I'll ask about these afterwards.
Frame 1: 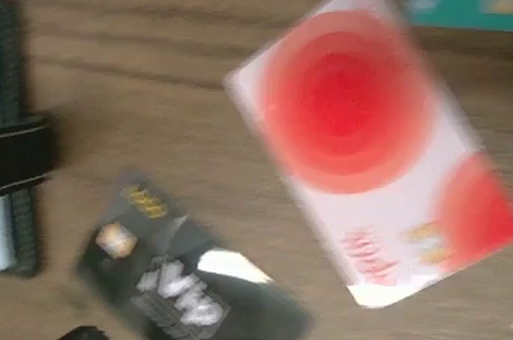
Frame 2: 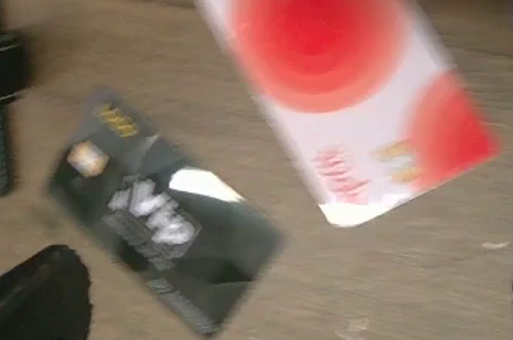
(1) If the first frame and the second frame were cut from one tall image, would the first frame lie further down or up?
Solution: up
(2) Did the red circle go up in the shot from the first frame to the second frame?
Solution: yes
